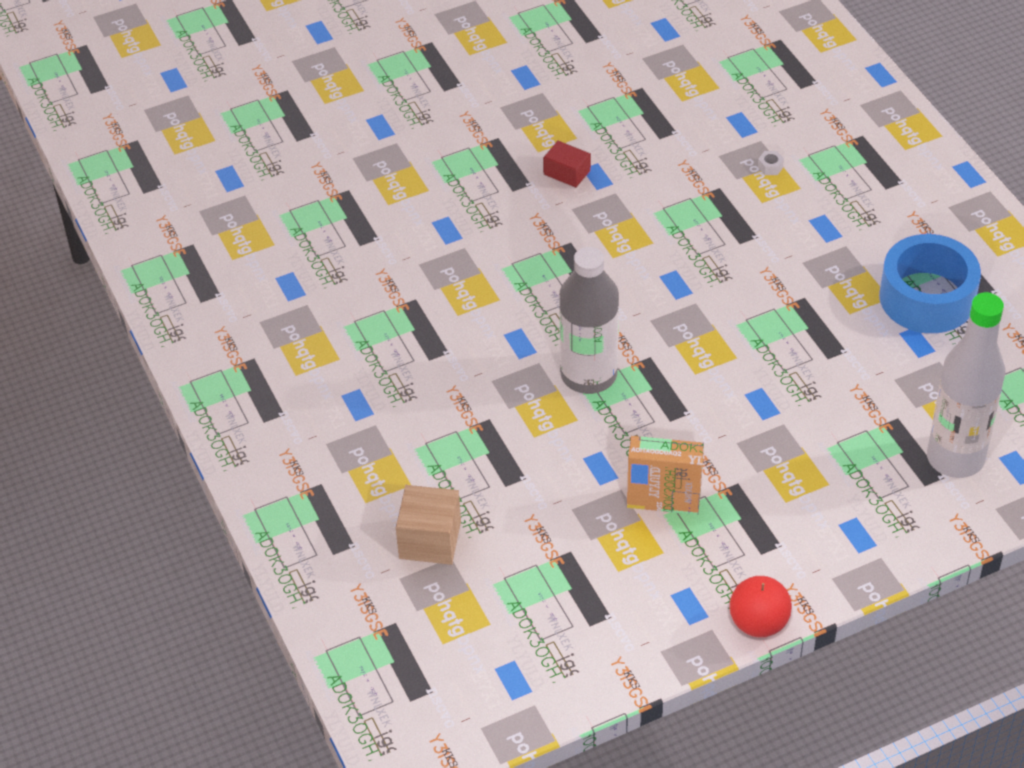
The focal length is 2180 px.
So is the bottle at (969,393) further from the camera than 10 feet, would you say? Write 1 for yes and 0 for no.
0
need distance the bottle at (969,393) to the cube at (428,524)
Roughly is fine. Tell me briefly.
I'd say 2 feet.
Could you estimate how far the box at (664,475) is from the camera? Roughly is fine. Tell me briefly.
Depth: 7 feet.
Could you figure out which of the point at (548,179) and the point at (399,520) is farther away? Tell me briefly.
That's the point at (548,179).
Estimate the camera's range to the cube at (428,524). Roughly is fine. Tell me briefly.
It's 7 feet away.
Depth of the point at (948,282) from the viewer? Roughly is fine. Tell me briefly.
Somewhere near 8 feet.
Can you tell me which is farther away, the point at (438,757) or the point at (979,278)? Tell me briefly.
The point at (979,278) is further.
